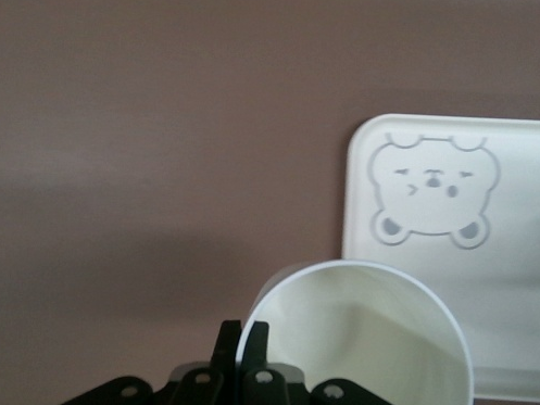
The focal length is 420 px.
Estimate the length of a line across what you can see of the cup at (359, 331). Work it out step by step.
True span ~ 7.8 cm
Opposite edges: (259, 296), (471, 371)
Span in pixels = sqrt((471 - 259)**2 + (371 - 296)**2) = 225 px
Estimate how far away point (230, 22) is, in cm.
33.9
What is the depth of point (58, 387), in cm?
35.7
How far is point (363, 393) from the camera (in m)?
0.109
